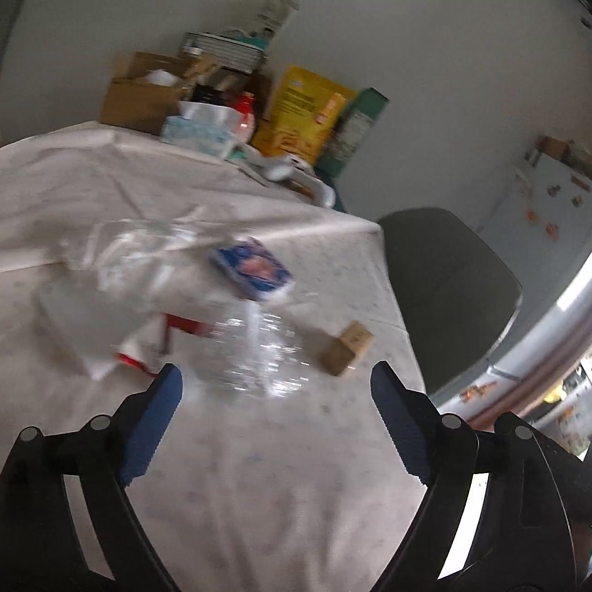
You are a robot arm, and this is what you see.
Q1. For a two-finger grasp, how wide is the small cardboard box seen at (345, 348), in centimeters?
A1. 2.8 cm

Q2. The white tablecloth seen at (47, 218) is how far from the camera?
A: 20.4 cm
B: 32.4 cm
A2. A

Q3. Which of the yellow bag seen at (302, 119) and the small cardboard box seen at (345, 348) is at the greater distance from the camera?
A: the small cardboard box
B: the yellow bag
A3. B

